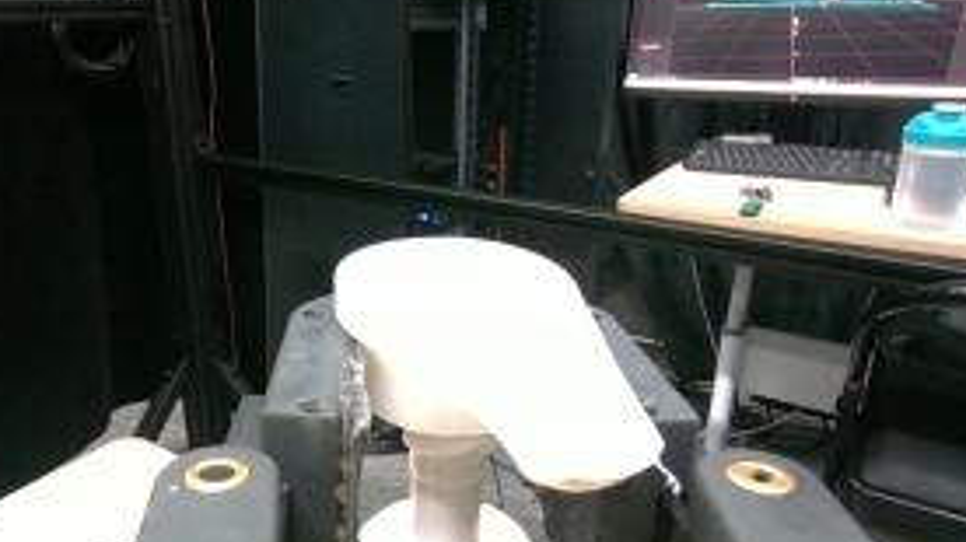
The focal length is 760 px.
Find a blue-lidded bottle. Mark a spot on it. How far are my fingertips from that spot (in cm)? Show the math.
Where the fingertips would meet: at (439, 369), depth: about 11.2 cm
Blue-lidded bottle: at (946, 134), depth: about 94.5 cm
Forward = object depth - fingertip depth = 94.5 - 11.2 = 83.3 cm
Right of the fingertips: about 70.5 cm
Down from the fingertips: about -23.3 cm
Total distance = sqrt(forward^2 + right^2 + down^2) = sqrt(83.3^2 + 70.5^2 + (-23.3)^2) = 111.6 cm
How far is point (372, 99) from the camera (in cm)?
158.7
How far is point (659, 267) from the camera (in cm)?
201.7
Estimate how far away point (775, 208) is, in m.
1.124
